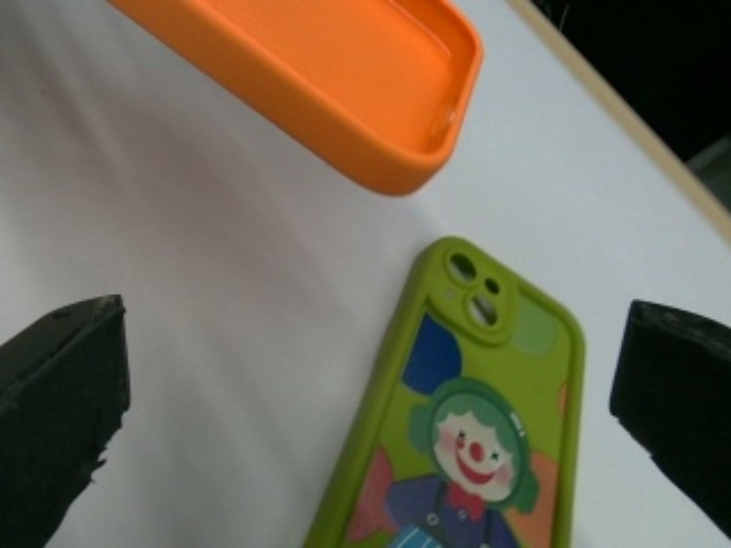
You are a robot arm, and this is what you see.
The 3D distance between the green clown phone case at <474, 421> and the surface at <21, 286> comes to 14.2 centimeters.
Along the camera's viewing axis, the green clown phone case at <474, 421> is 16.4 centimeters out.
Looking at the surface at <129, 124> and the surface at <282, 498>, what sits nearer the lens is the surface at <282, 498>.
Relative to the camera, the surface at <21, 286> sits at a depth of 12.9 centimeters.
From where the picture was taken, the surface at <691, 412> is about 7.7 centimeters away.
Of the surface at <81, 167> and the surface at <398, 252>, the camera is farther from the surface at <398, 252>.
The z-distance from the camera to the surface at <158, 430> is 12.8 centimeters.
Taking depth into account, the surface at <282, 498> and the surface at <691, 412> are 10.0 centimeters apart.
